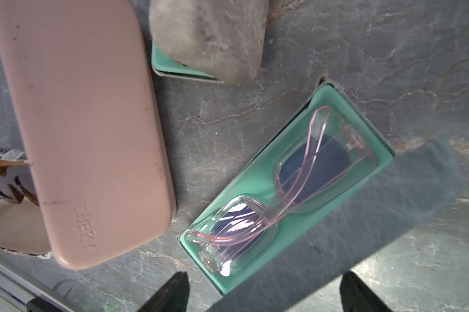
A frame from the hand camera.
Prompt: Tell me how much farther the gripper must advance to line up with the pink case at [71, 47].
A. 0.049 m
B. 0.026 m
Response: A

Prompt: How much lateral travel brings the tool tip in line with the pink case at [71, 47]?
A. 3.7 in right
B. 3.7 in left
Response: B

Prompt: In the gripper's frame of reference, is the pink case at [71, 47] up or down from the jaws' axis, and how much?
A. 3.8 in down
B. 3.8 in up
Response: B

